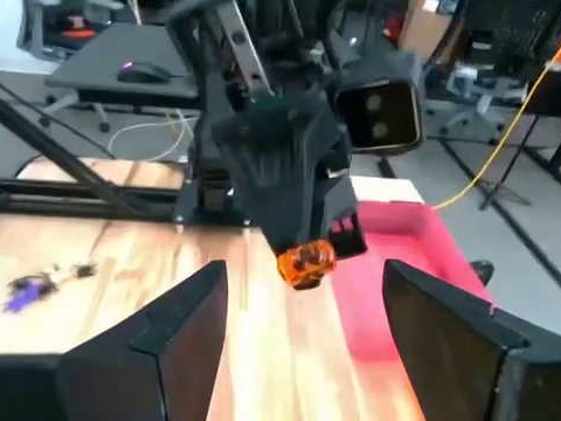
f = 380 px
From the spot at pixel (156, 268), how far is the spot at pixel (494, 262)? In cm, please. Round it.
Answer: approximately 193 cm
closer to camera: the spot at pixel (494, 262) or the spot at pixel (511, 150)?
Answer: the spot at pixel (494, 262)
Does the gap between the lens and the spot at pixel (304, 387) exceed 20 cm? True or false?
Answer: true
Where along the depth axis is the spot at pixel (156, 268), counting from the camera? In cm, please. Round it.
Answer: approximately 54 cm
